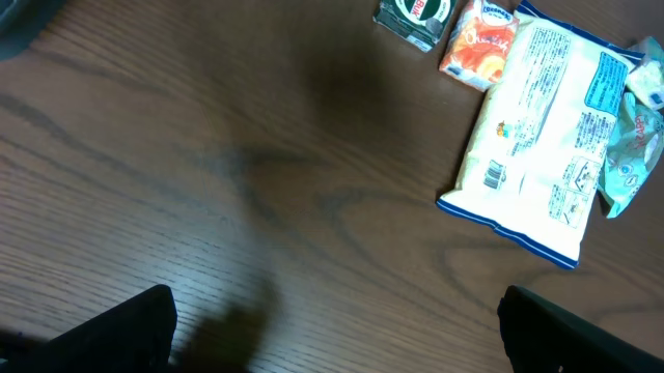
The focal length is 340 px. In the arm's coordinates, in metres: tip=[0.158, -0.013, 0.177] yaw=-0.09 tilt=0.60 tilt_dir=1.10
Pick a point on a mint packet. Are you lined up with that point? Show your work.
Mint packet: at (635, 148)
Going straight down, the gripper lands at: (275, 247)
Offset right in the image ~ 0.347 m
Offset up in the image ~ 0.099 m
Image right, in the arm's axes = (cos(yaw), sin(yaw)) = (cos(-0.09), sin(-0.09)) = (0.996, -0.090)
Image up, in the arm's axes = (-sin(yaw), cos(yaw)) = (0.090, 0.996)
Move = offset right * image right + offset up * image up = 0.347 * (0.996, -0.090) + 0.099 * (0.090, 0.996) = (0.355, 0.067) m
New position = tip + move = (0.158, -0.013) + (0.355, 0.067) = (0.513, 0.054) m
Distance to move = sqrt(0.355**2 + 0.067**2) = 0.361 m
Lined up (within 0.02 m)? 0.361 >= 0.02, so no
